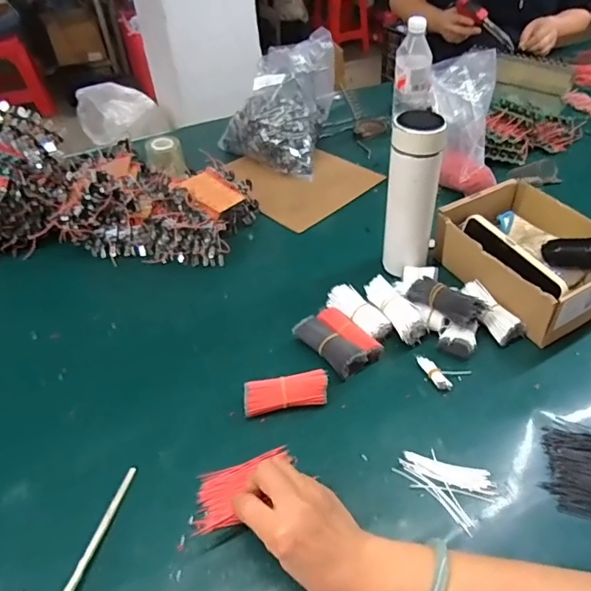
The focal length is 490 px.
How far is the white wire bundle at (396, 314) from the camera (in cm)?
62.7
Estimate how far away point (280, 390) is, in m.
0.524
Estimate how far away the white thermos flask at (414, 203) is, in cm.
64.6
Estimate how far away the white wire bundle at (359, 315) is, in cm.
63.3
